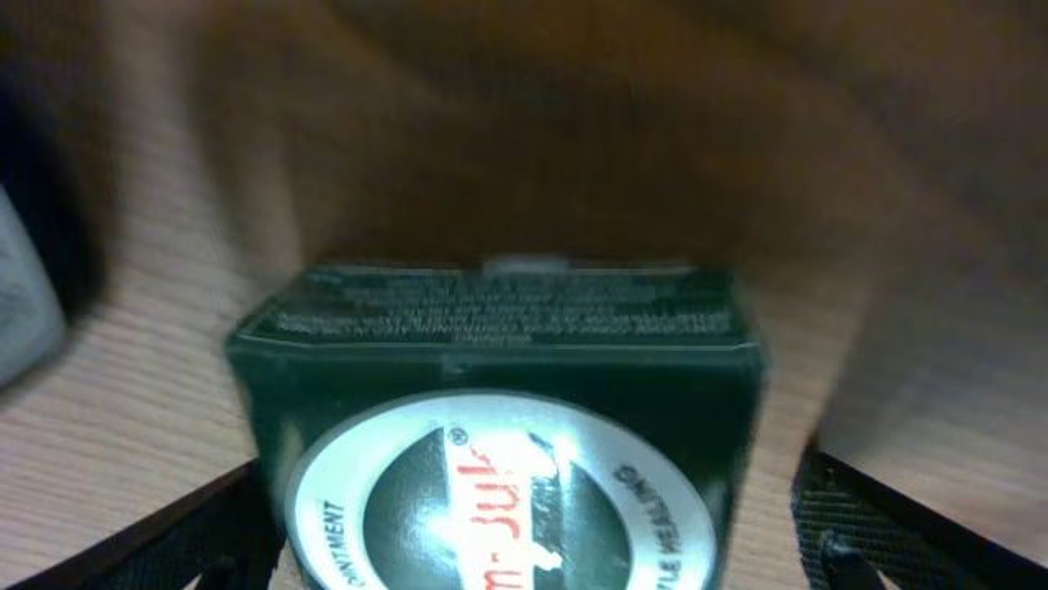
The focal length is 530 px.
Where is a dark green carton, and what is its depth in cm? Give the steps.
Position in the image: (503, 410)
Edges: (252, 428), (750, 428)
Apparent span = 750 - 252 = 498 px
Actual span ≈ 5.8 cm
Distance from the camera = focal length * actual span / apparent span = 530 * 5.8 / 498 = 6.2 cm
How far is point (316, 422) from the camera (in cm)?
6.1
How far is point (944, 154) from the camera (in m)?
0.07
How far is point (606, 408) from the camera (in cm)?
5.8
